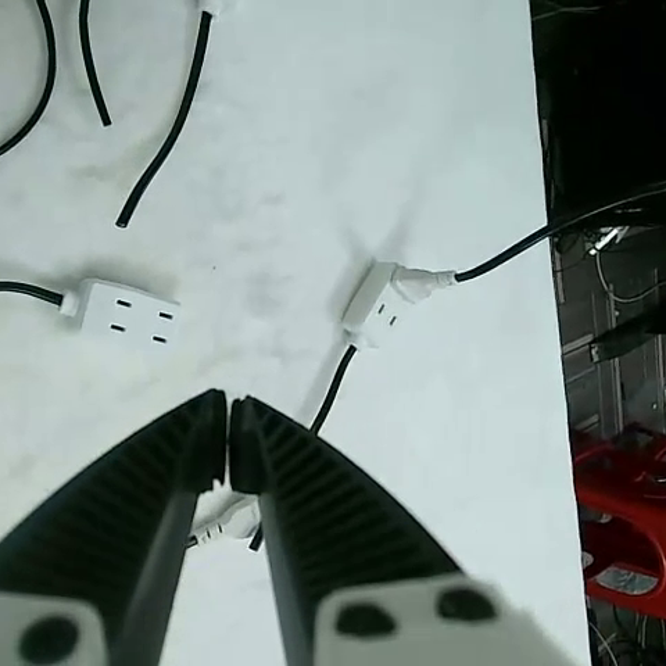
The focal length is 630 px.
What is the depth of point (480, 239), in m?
0.41
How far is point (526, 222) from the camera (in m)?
0.43
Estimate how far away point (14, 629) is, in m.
0.07
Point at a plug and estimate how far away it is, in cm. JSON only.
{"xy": [390, 287], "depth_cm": 35.2}
